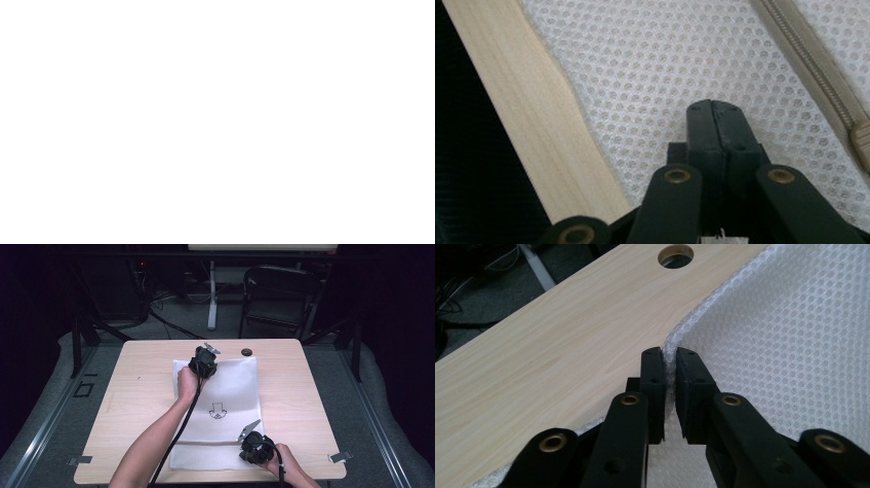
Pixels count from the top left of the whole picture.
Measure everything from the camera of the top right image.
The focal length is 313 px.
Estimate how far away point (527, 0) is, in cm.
12.5
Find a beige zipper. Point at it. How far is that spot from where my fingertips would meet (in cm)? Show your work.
Where the fingertips would meet: at (709, 125), depth ≈ 11.2 cm
Beige zipper: at (797, 43), depth ≈ 11.0 cm
Forward = object depth − fingertip depth = 11.0 − 11.2 = -0.2 cm
Right of the fingertips ≈ 3.1 cm
Down from the fingertips ≈ -2.9 cm
Total distance = √(forward² + right² + down²) = √((-0.2)² + 3.1² + (-2.9)²) = 4.2 cm
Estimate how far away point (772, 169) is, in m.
0.07
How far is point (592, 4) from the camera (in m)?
0.12
